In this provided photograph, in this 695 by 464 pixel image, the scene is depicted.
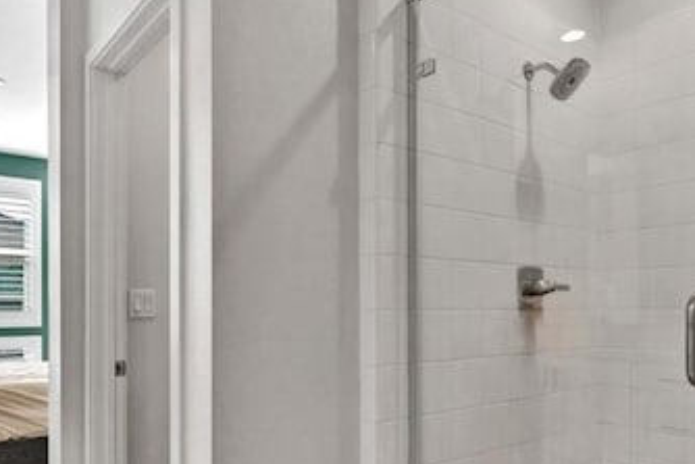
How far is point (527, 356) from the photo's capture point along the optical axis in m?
1.67

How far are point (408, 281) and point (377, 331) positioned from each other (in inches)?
7.1

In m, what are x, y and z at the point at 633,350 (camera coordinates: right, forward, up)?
(0.73, 1.57, -0.32)

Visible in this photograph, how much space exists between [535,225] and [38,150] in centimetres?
542

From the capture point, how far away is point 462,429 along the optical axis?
1.62m

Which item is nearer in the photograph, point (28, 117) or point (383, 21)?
point (383, 21)

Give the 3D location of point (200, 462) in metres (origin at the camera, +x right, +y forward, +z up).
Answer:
(-0.36, 1.28, -0.56)

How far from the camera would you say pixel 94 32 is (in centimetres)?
203

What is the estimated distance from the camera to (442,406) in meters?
1.61

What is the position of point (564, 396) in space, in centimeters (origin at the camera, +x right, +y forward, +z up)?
(60, 166, -47)

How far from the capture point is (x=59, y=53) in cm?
205

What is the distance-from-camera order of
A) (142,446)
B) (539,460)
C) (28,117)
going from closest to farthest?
1. (539,460)
2. (142,446)
3. (28,117)

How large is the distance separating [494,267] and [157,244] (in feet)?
4.28

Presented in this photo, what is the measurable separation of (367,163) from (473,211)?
332 millimetres

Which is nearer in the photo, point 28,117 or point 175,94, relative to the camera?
point 175,94

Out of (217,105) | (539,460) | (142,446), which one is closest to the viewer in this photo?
(217,105)

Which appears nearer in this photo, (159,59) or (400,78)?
(400,78)

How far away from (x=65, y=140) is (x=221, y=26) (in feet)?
3.22

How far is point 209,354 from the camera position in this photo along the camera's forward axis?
1.29m

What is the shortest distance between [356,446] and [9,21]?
3.02m

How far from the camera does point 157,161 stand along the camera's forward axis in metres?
2.26

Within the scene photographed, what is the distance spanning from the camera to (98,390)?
1.91 metres

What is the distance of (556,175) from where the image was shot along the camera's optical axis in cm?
169
